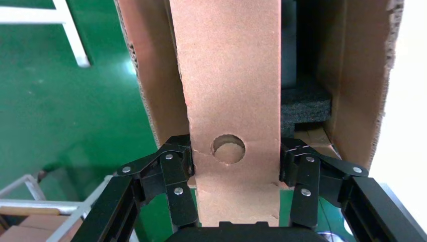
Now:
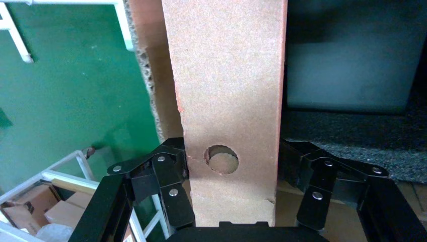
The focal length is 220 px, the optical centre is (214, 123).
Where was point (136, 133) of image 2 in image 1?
[93, 149]
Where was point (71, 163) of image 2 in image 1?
[20, 188]
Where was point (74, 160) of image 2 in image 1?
[22, 185]
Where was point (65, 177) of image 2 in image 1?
[14, 203]
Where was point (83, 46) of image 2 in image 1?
[28, 66]
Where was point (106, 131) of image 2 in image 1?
[59, 152]
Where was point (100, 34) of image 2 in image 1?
[47, 52]
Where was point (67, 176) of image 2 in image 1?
[17, 203]
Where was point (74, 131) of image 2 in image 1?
[20, 156]
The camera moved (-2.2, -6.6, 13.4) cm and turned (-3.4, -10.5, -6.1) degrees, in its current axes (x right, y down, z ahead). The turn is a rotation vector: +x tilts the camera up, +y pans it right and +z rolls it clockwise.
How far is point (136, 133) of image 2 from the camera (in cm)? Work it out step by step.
In image 1: (93, 149)
Lens distortion: small
Without the rotation = (93, 149) rotated by (3.4, 10.5, 6.1) degrees = (140, 124)
Parallax in y = 124 − 133 = -9 px, too small to triangulate
Depth ≈ 165.3 cm
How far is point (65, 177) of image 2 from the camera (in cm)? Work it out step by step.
In image 1: (14, 203)
Lens distortion: small
Without the rotation = (14, 203) rotated by (3.4, 10.5, 6.1) degrees = (75, 163)
Parallax in y = 163 − 177 = -14 px
Pixels from centre = 163 − 123 = 40 px
Depth = (focal length × move down − pixels from centre × move ahead) / parallax = (220 × (-6.6) − 40 × 13.4) / (-14) = (-1452 − 536) / (-14) = -1988 / (-14) = 142.0 cm
